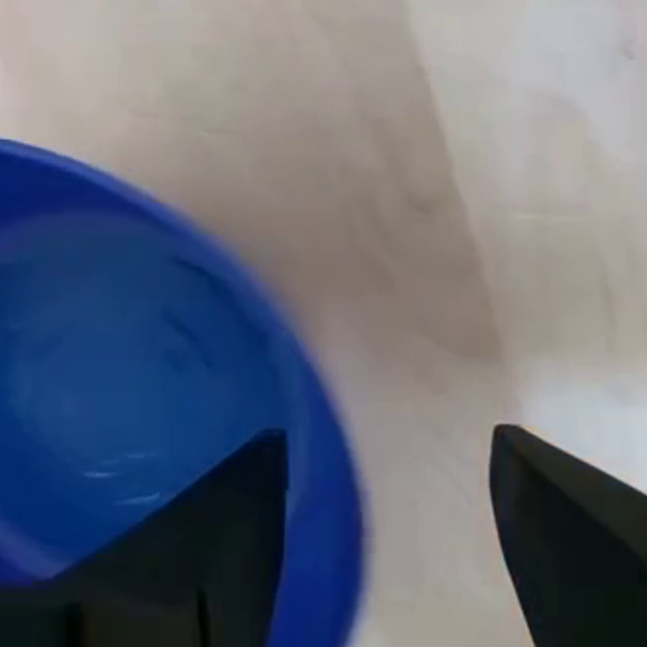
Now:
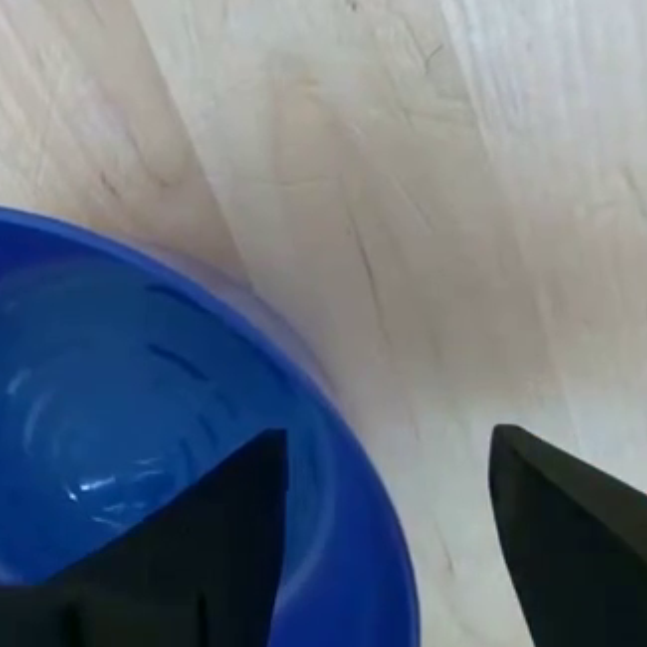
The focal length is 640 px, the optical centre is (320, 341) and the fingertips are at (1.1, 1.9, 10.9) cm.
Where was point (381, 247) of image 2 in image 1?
[626, 288]
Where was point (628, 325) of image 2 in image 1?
out of view
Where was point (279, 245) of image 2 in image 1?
[525, 273]
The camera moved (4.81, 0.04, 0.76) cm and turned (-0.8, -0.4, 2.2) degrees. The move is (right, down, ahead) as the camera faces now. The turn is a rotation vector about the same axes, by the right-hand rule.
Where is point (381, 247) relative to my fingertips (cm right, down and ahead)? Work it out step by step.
Match in image 1: (626, 288)
Lens distortion: small
With the camera's turn undone = (626, 288) rotated by (0.8, 0.4, -2.2) degrees = (629, 267)
Shift in x = 629 - 381 = 248 px
Pixels from centre = 629 - 320 = 309 px
Depth = (focal length · move right - pixels from centre · move ahead) / shift = (640 · 4.81 - 309 · 0.76) / 248 = (3078.4 - 234.84) / 248 = 2843.56 / 248 = 11.5 cm
Right of the camera = (x - centre x) · depth / focal length = (381 - 320) · 11.5 / 640 = 1.1 cm
Down from the camera = (y - centre y) · depth / focal length = (247 - 341) · 11.5 / 640 = -1.7 cm
From the fingertips = (right, down, depth) - fingertips = (1.1, -1.7, 11.5) - (1.1, 1.9, 10.9) = (0.0, -3.6, 0.6) cm
Is that point where the fingertips would close? no
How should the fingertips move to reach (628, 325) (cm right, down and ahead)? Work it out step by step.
Match in image 1: out of view, so can't triangulate
Estimated depth ≈ 11.4 cm
Right of the camera = (x - centre x) · depth / focal length = (628 - 320) · 11.4 / 640 = 5.5 cm
Down from the camera = (y - centre y) · depth / focal length = (325 - 341) · 11.4 / 640 = -0.3 cm
From the fingertips = (right, down, depth) - fingertips = (5.5, -0.3, 11.4) - (1.1, 1.9, 10.9) = (4.4, -2.2, 0.5) cm
Is that point where the fingertips would close? no
